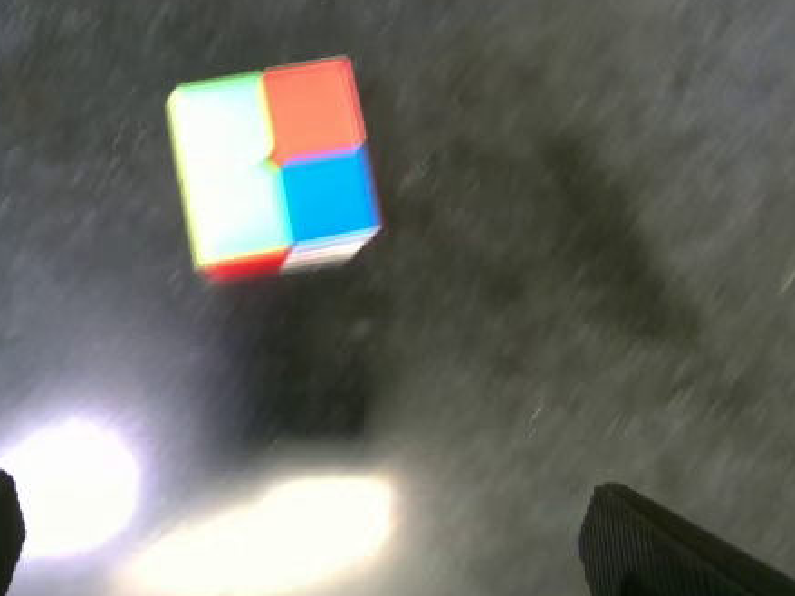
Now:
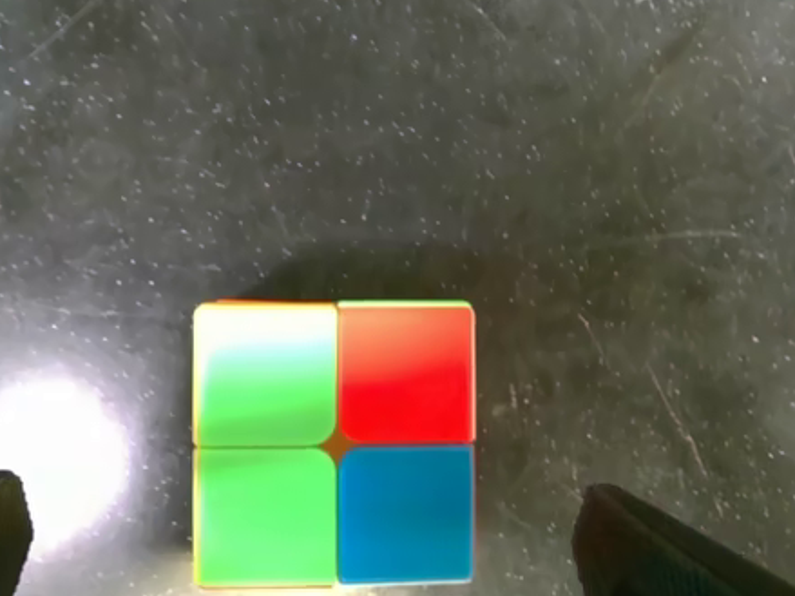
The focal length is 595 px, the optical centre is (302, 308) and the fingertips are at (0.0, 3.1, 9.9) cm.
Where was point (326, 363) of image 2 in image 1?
[260, 109]
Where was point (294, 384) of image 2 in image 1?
[240, 125]
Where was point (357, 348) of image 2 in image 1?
[278, 97]
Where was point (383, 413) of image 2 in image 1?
[301, 136]
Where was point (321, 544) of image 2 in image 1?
[277, 222]
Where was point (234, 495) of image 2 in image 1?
[214, 198]
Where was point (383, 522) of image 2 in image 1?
[314, 202]
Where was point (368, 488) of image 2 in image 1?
[300, 184]
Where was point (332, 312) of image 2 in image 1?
[259, 75]
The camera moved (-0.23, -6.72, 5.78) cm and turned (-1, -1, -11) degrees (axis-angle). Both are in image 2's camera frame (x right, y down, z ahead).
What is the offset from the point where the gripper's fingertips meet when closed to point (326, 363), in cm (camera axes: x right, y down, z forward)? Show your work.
Match in image 1: (260, 109)
Lens distortion: small
Without the rotation = (260, 109) rotated by (1, 1, 11) degrees = (310, 94)
Shift in y = 94 − 363 = -269 px
Pixels from centre = 94 − 308 = -214 px
Depth = (focal length × move down − pixels from centre × move ahead) ÷ shift = (595 × (-6.72) − (-214) × 5.78) ÷ (-269) = (-3998.4 − (-1236.92)) ÷ (-269) = -2761.48 ÷ (-269) = 10.3 cm
Right of the camera = (x − centre x) × depth ÷ focal length = (326 − 302) × 10.3 ÷ 595 = 0.4 cm
Down from the camera = (y − centre y) × depth ÷ focal length = (363 − 308) × 10.3 ÷ 595 = 1.0 cm
From the fingertips = (right, down, depth) − fingertips = (0.4, 1.0, 10.3) − (0.0, 3.1, 9.9) = (0.4, -2.1, 0.4) cm
Is that point where the fingertips would close? maybe
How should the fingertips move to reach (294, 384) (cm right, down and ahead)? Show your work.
Match in image 1: (240, 125)
Lens distortion: small
Without the rotation = (240, 125) rotated by (1, 1, 11) degrees = (287, 106)
Shift in y = 106 − 384 = -278 px
Pixels from centre = 106 − 308 = -202 px
Depth = (focal length × move down − pixels from centre × move ahead) ÷ shift = (595 × (-6.72) − (-202) × 5.78) ÷ (-278) = (-3998.4 − (-1167.56)) ÷ (-278) = -2830.84 ÷ (-278) = 10.2 cm
Right of the camera = (x − centre x) × depth ÷ focal length = (294 − 302) × 10.2 ÷ 595 = -0.1 cm
Down from the camera = (y − centre y) × depth ÷ focal length = (384 − 308) × 10.2 ÷ 595 = 1.3 cm
From the fingertips = (right, down, depth) − fingertips = (-0.1, 1.3, 10.2) − (0.0, 3.1, 9.9) = (-0.1, -1.8, 0.3) cm
Is that point where the fingertips would close? maybe
